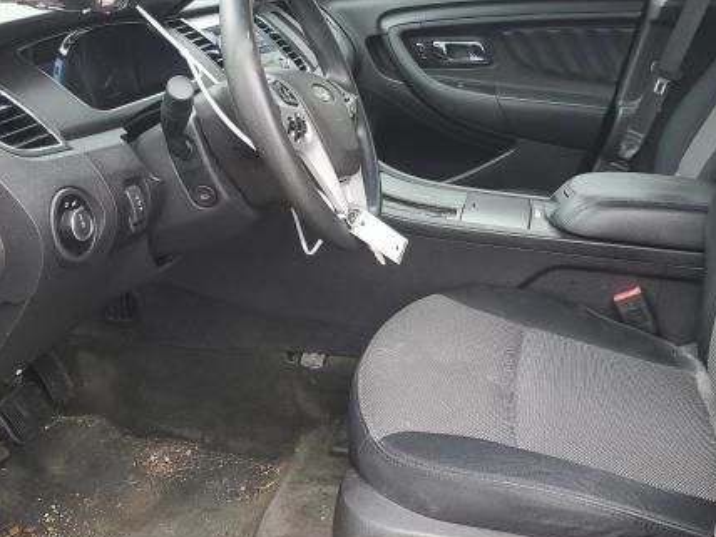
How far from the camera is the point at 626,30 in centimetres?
259

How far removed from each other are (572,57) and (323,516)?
1.57 metres

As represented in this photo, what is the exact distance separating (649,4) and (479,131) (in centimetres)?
60

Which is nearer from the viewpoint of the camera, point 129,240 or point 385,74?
point 129,240

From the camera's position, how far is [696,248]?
1731mm

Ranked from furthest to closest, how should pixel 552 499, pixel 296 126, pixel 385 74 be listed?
pixel 385 74
pixel 296 126
pixel 552 499

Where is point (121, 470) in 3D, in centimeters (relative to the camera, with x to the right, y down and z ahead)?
(-50, 43, 197)

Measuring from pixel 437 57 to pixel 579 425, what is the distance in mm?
1719

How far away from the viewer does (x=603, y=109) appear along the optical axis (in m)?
2.62

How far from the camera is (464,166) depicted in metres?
2.80

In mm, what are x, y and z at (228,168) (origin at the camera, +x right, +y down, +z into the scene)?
(-210, -163, 1476)

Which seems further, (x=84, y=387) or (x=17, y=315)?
(x=84, y=387)

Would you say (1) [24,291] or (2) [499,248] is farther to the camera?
(2) [499,248]

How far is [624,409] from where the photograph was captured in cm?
131

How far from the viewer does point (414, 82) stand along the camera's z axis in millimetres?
2753

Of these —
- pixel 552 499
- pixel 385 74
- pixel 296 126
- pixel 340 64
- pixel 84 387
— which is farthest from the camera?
pixel 385 74

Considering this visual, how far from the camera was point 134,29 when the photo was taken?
1701 millimetres

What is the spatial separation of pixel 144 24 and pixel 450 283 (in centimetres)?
78

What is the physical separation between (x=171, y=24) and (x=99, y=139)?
1.33 feet

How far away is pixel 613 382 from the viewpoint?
1390mm

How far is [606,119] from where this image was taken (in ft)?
8.54

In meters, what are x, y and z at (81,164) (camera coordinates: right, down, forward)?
(-0.41, -0.15, 1.34)

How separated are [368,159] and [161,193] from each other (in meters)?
0.36
